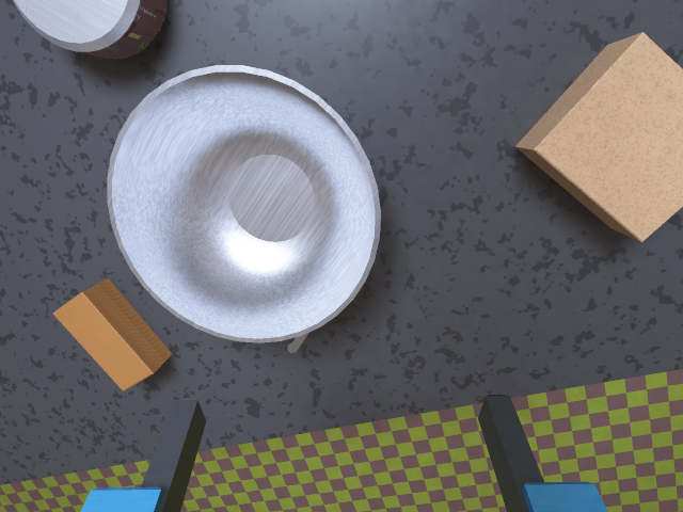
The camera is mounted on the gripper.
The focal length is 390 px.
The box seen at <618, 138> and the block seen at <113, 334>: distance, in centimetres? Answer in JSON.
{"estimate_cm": 35.4}

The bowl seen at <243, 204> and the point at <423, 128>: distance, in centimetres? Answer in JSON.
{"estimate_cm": 13.3}

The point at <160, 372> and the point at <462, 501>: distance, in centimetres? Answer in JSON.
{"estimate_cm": 147.1}

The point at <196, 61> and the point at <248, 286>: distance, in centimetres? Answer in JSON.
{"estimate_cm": 15.3}

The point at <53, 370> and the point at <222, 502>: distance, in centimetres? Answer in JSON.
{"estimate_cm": 151.9}

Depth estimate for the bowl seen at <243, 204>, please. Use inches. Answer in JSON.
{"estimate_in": 11.0}

